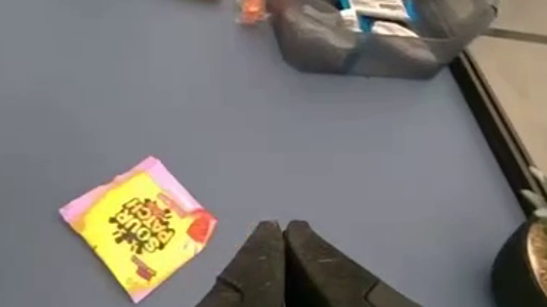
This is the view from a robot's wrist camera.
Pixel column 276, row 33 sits 46 centimeters from the camera.
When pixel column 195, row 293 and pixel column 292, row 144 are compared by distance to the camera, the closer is pixel column 195, row 293.
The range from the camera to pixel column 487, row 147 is 47 centimeters.
